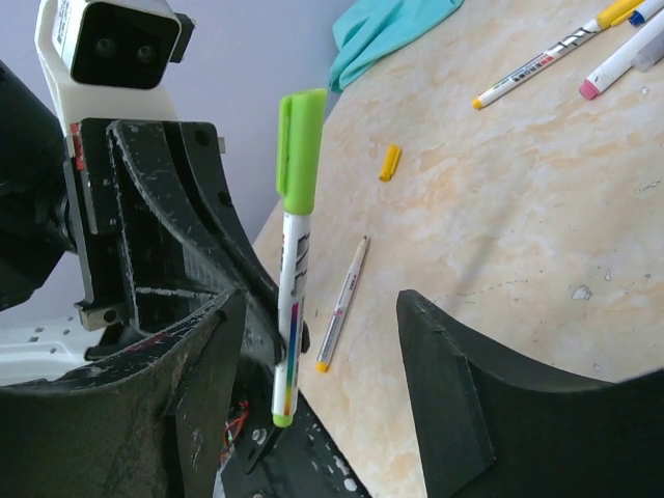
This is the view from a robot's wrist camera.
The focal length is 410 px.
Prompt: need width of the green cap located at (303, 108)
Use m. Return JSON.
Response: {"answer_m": 0.014}

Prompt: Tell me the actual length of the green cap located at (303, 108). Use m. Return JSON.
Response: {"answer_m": 0.040}

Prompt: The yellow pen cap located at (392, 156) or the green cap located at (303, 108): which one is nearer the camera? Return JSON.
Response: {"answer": "green cap"}

